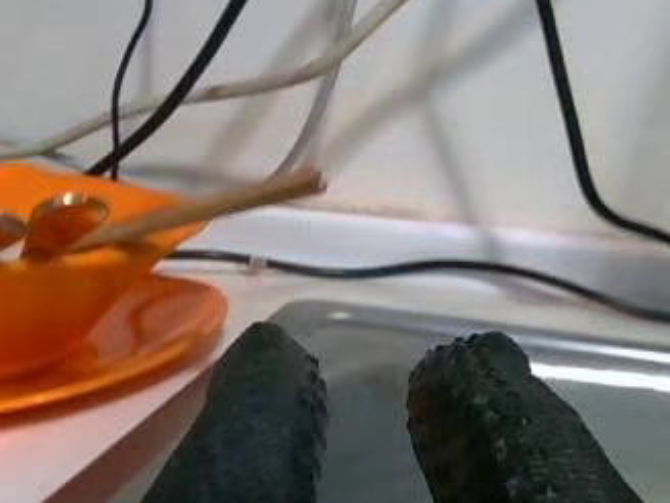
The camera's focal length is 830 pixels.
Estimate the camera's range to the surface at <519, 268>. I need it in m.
I'd estimate 0.437 meters.

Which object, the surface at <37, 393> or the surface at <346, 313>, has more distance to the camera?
the surface at <346, 313>

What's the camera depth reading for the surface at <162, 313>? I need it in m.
Estimated at 0.351 meters.

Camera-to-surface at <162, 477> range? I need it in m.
Around 0.070 meters.

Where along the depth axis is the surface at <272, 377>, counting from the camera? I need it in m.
I'd say 0.086 meters.

